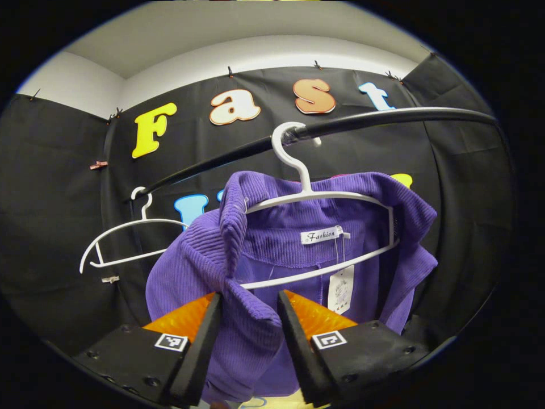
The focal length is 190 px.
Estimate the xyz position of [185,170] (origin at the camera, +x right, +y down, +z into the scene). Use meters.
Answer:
(-0.144, -0.066, 0.275)

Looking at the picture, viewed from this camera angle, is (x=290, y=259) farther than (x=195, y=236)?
Yes

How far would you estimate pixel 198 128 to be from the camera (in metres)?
0.722

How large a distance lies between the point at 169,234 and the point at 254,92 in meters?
0.871

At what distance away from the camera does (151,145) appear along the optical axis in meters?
0.720

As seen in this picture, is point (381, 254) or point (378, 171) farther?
point (378, 171)

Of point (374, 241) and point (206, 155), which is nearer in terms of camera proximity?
point (374, 241)

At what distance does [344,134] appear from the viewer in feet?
2.253

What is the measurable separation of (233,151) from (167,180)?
16.6 cm

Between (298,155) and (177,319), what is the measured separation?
0.707 m

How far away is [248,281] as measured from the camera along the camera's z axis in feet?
0.578

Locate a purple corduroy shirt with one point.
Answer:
(280, 244)

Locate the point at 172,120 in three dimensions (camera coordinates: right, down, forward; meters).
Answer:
(-0.486, -0.489, 0.724)

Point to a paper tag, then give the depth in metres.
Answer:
(340, 288), 0.206 metres

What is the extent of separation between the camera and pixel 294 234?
0.652 ft

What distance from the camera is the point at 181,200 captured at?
70.6cm

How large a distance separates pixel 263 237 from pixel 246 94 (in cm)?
84.8

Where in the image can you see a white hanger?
[315, 196]

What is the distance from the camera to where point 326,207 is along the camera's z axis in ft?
0.686

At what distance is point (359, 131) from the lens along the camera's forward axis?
26.79 inches
